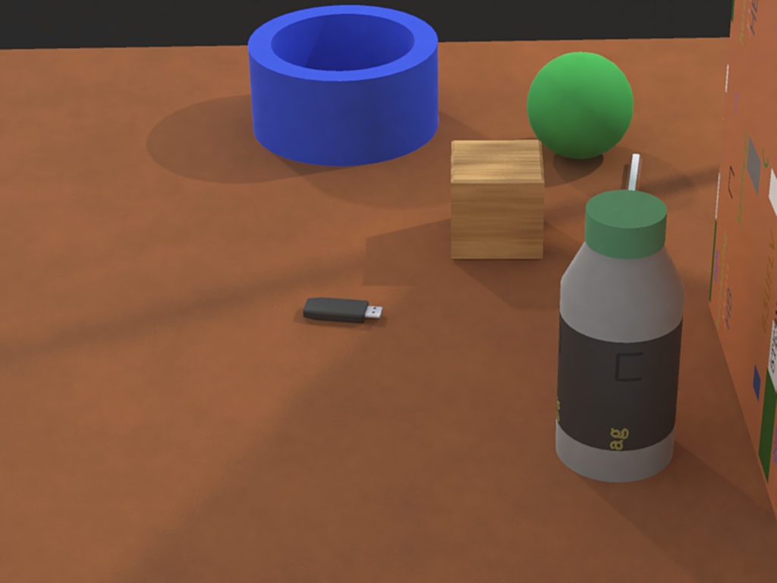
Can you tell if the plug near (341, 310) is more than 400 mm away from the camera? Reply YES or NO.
YES
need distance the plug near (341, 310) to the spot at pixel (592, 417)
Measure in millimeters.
About 158 mm apart.
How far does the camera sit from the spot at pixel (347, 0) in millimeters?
The depth is 1469 mm.
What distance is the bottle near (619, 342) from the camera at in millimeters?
Approximately 700 mm.
